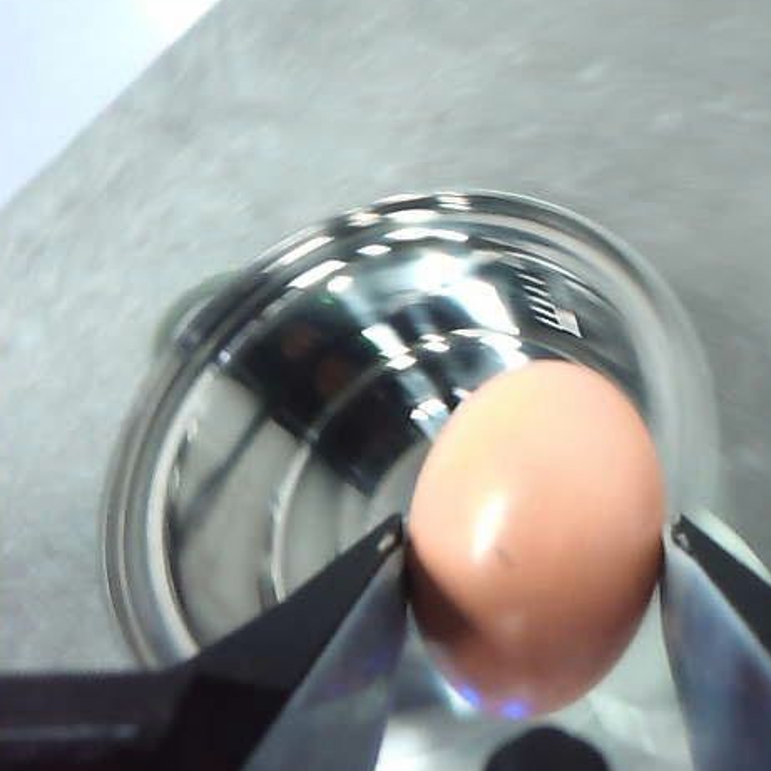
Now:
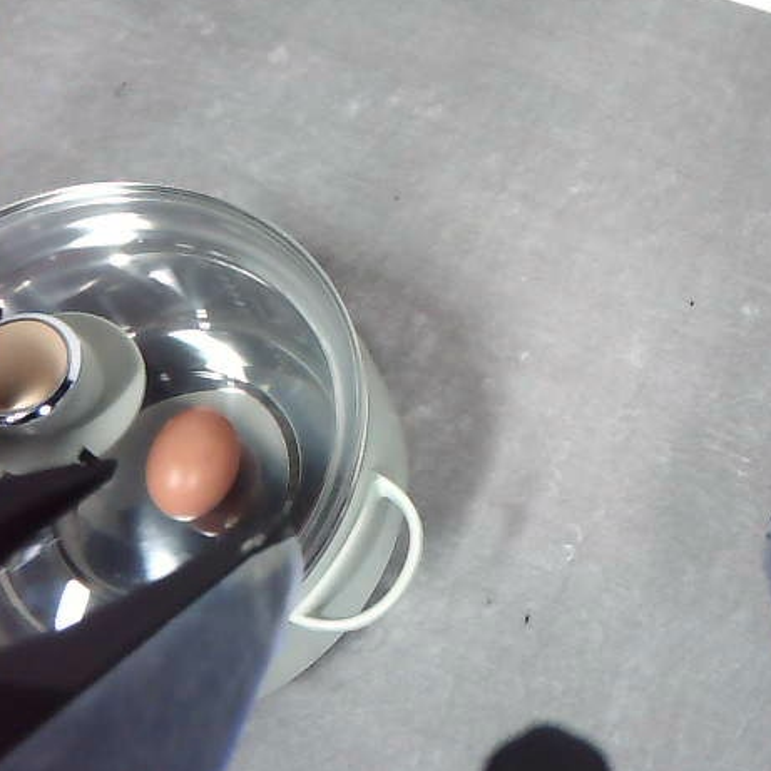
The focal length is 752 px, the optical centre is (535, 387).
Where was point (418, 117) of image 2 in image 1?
[743, 121]
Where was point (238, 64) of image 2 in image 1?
[551, 85]
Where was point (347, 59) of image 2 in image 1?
[664, 70]
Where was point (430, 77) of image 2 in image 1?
[758, 79]
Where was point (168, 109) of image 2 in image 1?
[482, 133]
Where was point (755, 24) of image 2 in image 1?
out of view
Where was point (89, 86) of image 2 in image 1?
[412, 117]
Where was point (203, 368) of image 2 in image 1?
hidden
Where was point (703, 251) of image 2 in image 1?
out of view
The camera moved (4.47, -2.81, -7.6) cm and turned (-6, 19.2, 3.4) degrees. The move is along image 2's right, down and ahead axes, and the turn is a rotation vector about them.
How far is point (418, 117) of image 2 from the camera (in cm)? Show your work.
Same point in image 1: (743, 121)
Lens distortion: small
With the camera's turn undone = (743, 121) rotated by (6, -19.2, -3.4) degrees = (471, 34)
Shift in y = 34 - 117 = -83 px
Pixels from centre = 34 - 387 = -353 px
Depth = (focal length * move down - pixels from centre * move ahead) / shift = (752 * (-2.81) - (-353) * (-7.6)) / (-83) = (-2113.12 - 2682.8) / (-83) = -4795.92 / (-83) = 57.8 cm
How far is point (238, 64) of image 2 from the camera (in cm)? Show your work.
Same point in image 1: (551, 85)
Lens distortion: small
With the camera's turn undone = (551, 85) rotated by (6, -19.2, -3.4) degrees = (262, -25)
Shift in y = -25 - 64 = -89 px
Pixels from centre = -25 - 387 = -412 px
Depth = (focal length * move down - pixels from centre * move ahead) / shift = (752 * (-2.81) - (-412) * (-7.6)) / (-89) = (-2113.12 - 3131.2) / (-89) = -5244.32 / (-89) = 58.9 cm
